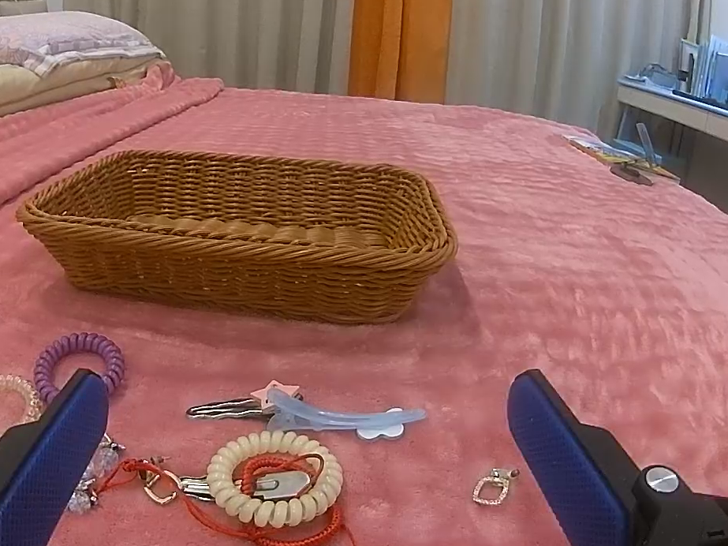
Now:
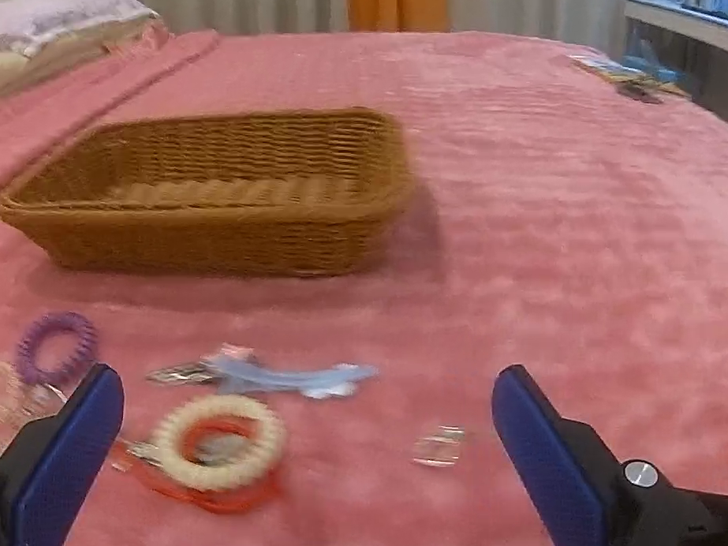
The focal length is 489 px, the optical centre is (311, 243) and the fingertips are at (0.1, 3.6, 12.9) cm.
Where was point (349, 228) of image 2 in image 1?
[396, 276]
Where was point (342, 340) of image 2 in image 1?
[385, 385]
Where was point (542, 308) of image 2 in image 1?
[567, 363]
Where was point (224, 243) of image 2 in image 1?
[260, 280]
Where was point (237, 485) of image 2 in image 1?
[298, 523]
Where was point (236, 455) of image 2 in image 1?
[295, 492]
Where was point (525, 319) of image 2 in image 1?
[553, 373]
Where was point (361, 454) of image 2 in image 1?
[416, 493]
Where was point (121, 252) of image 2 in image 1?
[146, 279]
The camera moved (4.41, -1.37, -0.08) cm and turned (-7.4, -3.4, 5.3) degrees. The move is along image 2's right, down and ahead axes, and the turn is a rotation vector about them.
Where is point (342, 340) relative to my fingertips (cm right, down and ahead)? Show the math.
Match in image 1: (385, 385)
Lens distortion: small
Corrected for the turn = (385, 385) rotated by (7.4, 3.4, -5.3) degrees = (422, 311)
Disparity in x = 422 - 342 = 80 px
Pixels from centre = 422 - 311 = 111 px
Depth = (focal length × move right - pixels from centre × move ahead) / disparity = (489 × 4.41 - 111 × (-0.08)) / 80 = (2156.49 - (-8.88)) / 80 = 2165.37 / 80 = 27.1 cm
Right of the camera = (x - centre x) × depth / focal length = (342 - 311) × 27.1 / 489 = 1.7 cm
Down from the camera = (y - centre y) × depth / focal length = (340 - 243) × 27.1 / 489 = 5.4 cm
Offset = (right, down, depth) - fingertips = (1.7, 5.4, 27.1) - (0.1, 3.6, 12.9) = (1.6, 1.8, 14.2) cm
If I closed now, would that point be between the fingertips? no
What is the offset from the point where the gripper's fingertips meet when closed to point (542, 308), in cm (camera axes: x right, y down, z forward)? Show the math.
Match in image 1: (567, 363)
Lens distortion: too large to triangulate
Depth ≈ 27.3 cm
Right of the camera ≈ 14.1 cm
Down from the camera ≈ 4.0 cm
Offset = (right, down, depth) - fingertips = (14.1, 4.0, 27.3) - (0.1, 3.6, 12.9) = (14.0, 0.4, 14.4) cm
If I closed now, would that point be between the fingertips? no
